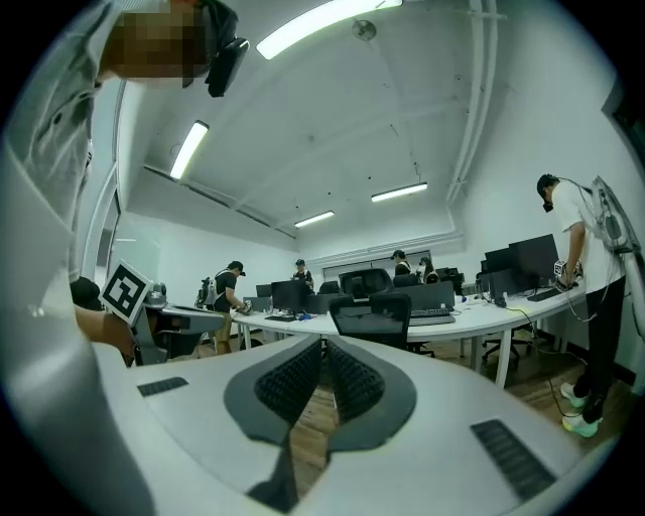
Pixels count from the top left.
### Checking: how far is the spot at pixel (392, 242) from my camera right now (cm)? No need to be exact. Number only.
402

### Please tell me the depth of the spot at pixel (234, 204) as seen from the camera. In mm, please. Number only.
3736

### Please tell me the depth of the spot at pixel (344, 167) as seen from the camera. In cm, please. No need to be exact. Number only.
298

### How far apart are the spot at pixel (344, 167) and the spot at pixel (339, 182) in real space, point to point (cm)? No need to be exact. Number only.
49

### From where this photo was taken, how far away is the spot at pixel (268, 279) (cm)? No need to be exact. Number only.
440

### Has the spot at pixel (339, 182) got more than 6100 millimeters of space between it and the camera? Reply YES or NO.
NO

